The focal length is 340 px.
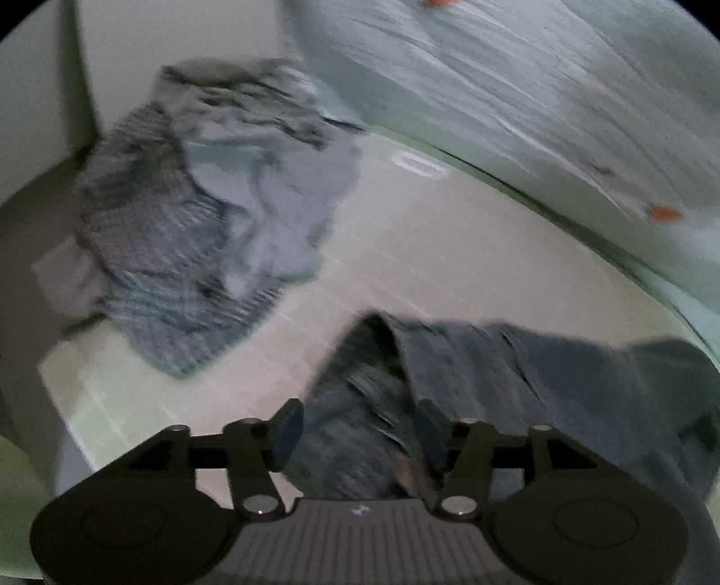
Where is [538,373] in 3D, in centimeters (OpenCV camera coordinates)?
(16.4, 4.2, 27.7)

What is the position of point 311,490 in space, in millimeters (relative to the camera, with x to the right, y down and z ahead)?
(-34, 112, 212)

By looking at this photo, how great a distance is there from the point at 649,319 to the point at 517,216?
0.955 ft

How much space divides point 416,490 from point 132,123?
22.71 inches

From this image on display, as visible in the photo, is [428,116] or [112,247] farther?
[428,116]

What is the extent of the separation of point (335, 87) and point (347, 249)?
0.418m

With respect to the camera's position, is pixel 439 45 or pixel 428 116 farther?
pixel 428 116

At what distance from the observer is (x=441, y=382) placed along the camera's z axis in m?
0.239

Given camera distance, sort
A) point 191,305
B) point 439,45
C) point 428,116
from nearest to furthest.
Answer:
point 191,305 → point 439,45 → point 428,116

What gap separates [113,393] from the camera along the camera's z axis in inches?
9.58

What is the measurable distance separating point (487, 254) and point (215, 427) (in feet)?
1.237

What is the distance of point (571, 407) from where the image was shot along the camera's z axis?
0.873ft

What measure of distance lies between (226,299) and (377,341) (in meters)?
0.152

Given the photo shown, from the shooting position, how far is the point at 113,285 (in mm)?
279

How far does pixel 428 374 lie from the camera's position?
24.1 centimetres

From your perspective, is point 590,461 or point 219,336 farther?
point 219,336

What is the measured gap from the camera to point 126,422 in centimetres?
23.1

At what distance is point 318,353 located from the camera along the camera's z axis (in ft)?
0.992

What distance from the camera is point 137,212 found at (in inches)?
12.48

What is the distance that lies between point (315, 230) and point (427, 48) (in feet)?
1.231

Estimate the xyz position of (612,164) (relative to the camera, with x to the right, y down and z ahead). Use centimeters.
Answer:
(38.3, -25.0, 35.8)

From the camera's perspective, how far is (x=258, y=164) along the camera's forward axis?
0.363 metres

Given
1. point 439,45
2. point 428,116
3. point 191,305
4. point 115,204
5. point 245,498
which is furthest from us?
point 428,116
